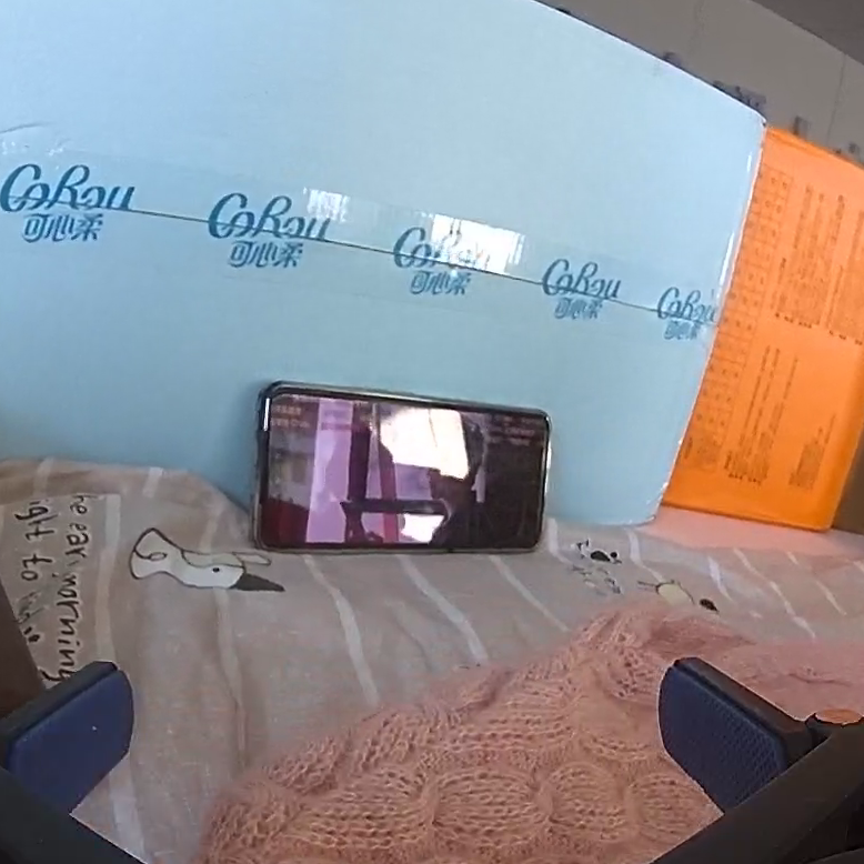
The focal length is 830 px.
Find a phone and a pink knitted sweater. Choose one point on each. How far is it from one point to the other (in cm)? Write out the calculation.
Phone: at (355, 471), depth ≈ 38.2 cm
Pink knitted sweater: at (529, 777), depth ≈ 21.0 cm
Offset in the image plane ≈ 9.8 cm
Depth offset = 38.2 − 21.0 = 17.2 cm
Straight-line distance = √(offset in the image plane² + depth offset²) = √(9.8² + 17.2²) = 19.8 cm
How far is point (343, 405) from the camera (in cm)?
37.8
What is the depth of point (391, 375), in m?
0.392
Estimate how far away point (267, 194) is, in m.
0.333
